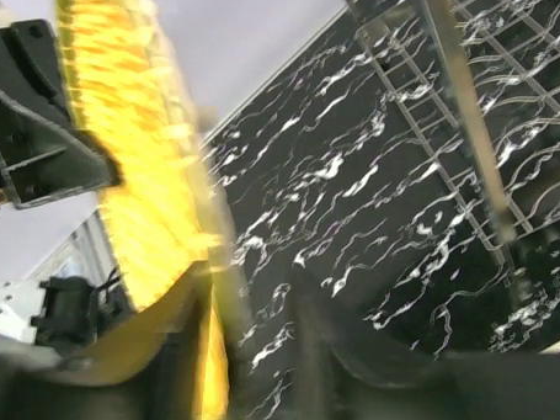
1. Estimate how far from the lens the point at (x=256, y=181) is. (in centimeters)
69.8 centimeters
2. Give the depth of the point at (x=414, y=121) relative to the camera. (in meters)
0.609 meters
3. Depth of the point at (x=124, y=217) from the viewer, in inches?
9.0 inches
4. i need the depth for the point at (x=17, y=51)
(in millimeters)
261 millimeters
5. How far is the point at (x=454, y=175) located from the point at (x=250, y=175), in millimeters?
292 millimeters
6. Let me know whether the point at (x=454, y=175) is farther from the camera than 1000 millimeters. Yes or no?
no
